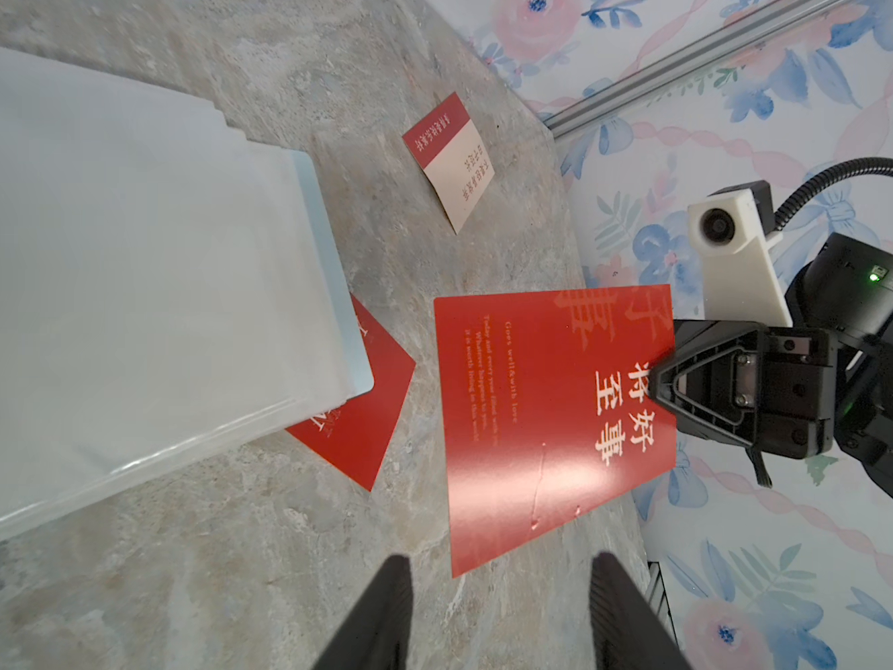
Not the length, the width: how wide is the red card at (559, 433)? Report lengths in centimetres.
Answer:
Probably around 9.4 cm.
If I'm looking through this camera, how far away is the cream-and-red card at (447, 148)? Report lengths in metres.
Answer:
Estimated at 0.439 m.
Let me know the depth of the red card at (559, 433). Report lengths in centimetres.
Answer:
19.3 cm or so.
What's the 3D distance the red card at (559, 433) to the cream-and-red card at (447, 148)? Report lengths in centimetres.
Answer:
approx 32.6 cm
